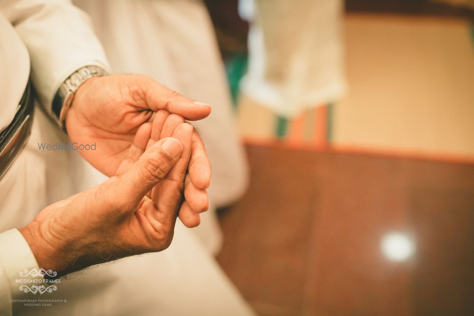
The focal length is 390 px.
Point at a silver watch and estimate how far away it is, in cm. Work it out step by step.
Position in the image: (71, 90)
Edge pixels: (54, 114), (91, 66)
Size in the image = sqrt((91 - 54)**2 + (114 - 66)**2) = 61 px
Real size ~ 6.0 cm
Distance = focal length * real size / size in the image = 390 * 6.0 / 61 = 38.4 cm
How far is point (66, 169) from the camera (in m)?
0.404
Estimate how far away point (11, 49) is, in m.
0.358
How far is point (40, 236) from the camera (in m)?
0.312
